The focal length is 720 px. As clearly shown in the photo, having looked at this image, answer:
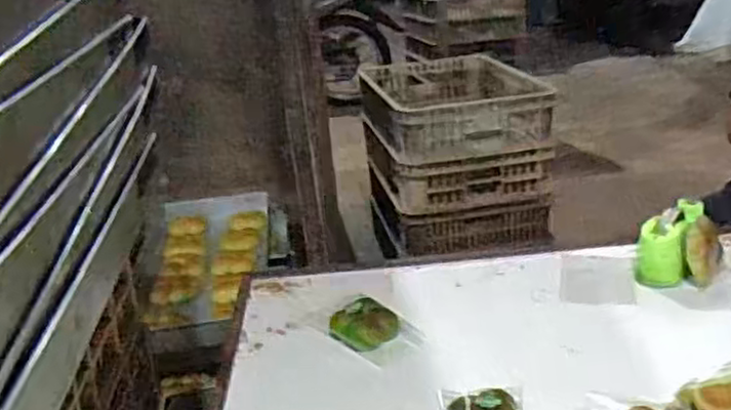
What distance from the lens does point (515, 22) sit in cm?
282.8

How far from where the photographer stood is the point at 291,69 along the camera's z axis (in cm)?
162.5

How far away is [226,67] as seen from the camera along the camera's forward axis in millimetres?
2391

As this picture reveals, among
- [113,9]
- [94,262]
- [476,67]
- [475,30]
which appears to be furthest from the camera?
[475,30]

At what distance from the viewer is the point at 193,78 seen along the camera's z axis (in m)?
2.40

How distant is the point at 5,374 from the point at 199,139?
6.820 feet

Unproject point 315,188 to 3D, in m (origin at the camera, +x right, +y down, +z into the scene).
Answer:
(-0.118, -0.039, 1.694)

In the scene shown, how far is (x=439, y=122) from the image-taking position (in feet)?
5.71

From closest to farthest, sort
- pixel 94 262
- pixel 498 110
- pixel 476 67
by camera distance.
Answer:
pixel 94 262
pixel 498 110
pixel 476 67

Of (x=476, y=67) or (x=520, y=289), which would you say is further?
(x=476, y=67)

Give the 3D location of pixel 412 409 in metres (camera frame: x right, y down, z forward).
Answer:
(0.070, 0.302, 1.053)

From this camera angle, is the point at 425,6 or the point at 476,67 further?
the point at 425,6

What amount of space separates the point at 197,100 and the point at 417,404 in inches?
63.92

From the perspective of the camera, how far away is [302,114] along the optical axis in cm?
163.5

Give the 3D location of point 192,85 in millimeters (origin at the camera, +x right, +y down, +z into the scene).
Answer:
(-573, -395, 2403)

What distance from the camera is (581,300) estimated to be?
1.32m

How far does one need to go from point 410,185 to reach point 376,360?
72.5 cm

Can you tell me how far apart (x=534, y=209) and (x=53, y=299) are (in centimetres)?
148.5

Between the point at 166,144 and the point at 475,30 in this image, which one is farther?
the point at 475,30

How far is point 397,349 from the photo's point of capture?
119.0cm

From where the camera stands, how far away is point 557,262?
1458 millimetres

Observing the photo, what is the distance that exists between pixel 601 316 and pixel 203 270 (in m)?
1.03

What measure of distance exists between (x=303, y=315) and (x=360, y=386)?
24.9cm
